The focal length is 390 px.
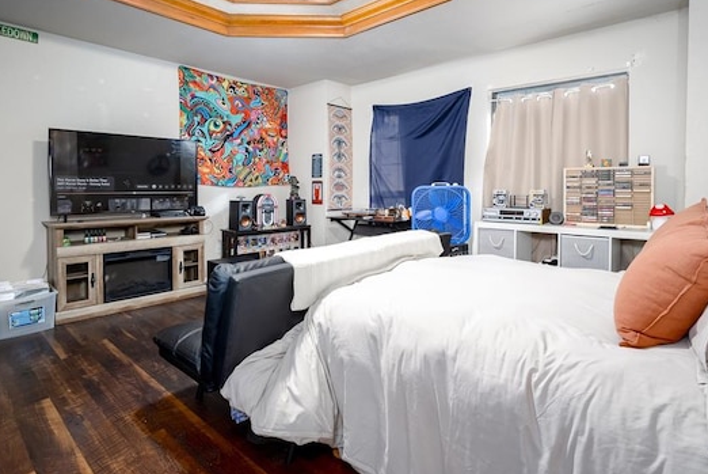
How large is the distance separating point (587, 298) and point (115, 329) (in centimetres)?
311

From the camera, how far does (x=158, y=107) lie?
156 inches

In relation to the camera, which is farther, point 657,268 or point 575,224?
point 575,224

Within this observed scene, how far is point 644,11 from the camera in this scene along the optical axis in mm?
2927

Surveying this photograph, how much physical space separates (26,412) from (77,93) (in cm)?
282

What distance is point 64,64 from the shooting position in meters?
3.38

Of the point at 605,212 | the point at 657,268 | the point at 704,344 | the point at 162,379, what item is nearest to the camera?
the point at 704,344

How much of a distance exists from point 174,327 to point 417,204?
212cm

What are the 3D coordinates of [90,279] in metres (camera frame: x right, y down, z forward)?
(-2.21, 0.35, 3.28)

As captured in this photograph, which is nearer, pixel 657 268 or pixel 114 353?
pixel 657 268

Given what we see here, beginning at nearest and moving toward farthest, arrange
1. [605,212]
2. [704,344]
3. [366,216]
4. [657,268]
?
[704,344] → [657,268] → [605,212] → [366,216]

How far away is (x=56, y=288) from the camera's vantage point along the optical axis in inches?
125

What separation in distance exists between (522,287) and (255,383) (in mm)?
1098

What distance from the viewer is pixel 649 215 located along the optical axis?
2.92 meters

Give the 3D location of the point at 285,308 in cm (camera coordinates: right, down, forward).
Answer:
(-28, 29, 160)

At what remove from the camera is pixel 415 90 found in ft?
14.4

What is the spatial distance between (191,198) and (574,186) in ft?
11.7

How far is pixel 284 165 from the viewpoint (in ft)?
16.7

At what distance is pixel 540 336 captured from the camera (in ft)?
3.53

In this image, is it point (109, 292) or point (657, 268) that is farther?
point (109, 292)

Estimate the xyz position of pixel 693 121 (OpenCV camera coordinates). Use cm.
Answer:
(225, -77, 258)

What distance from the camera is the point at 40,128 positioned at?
3311 mm

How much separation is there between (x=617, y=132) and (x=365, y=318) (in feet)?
10.0
